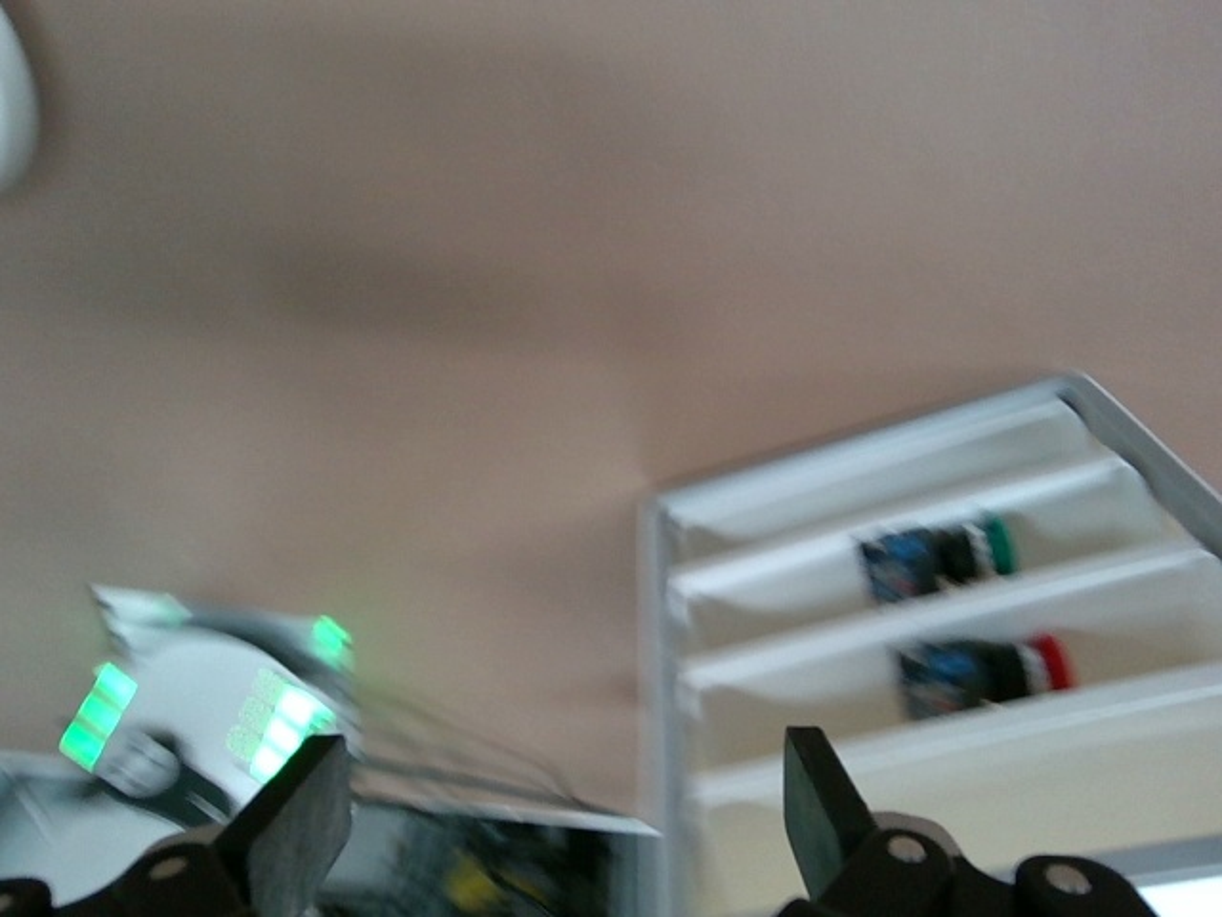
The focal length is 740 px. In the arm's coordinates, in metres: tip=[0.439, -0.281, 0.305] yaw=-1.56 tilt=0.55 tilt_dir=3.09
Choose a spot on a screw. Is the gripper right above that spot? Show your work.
Screw: pixel (1062, 877)
Spot straight below the gripper: (616, 246)
Error right in the image ≈ 0.070 m
Error up in the image ≈ 0.048 m, ignoring height (the point only appears below the landing spot because of the viewpoint)
Image right, in the arm's axes = (cos(yaw), sin(yaw)) = (cos(-1.56), sin(-1.56)) = (0.011, -1.000)
Image up, in the arm's axes = (-sin(yaw), cos(yaw)) = (1.000, 0.011)
Move = error right · image right + error up · image up = 0.070 · (0.011, -1.000) + 0.048 · (1.000, 0.011) = (0.049, -0.069) m
New position = tip + move = (0.439, -0.281) + (0.049, -0.069) = (0.488, -0.350) m
Length of the move = √(0.049² + (-0.069)²) = 0.085 m
Lined up (within 0.02 m)? 0.085 ≥ 0.02, so no
